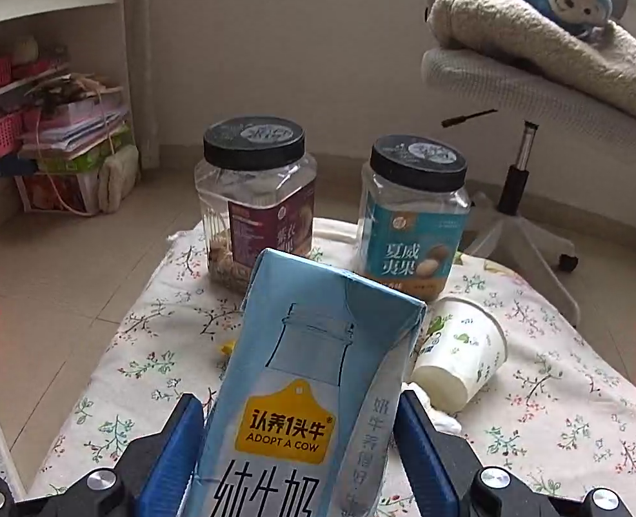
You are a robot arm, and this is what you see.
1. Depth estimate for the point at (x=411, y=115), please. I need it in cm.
118.6 cm
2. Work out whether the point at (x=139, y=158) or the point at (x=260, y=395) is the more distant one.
The point at (x=139, y=158)
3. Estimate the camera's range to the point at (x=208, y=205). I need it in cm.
37.1 cm
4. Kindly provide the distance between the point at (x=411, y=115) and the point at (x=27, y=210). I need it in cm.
131.1 cm
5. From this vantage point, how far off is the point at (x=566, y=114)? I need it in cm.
51.0 cm
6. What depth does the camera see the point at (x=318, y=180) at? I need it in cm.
132.4 cm
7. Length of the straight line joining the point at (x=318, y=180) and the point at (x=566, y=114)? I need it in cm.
90.1 cm
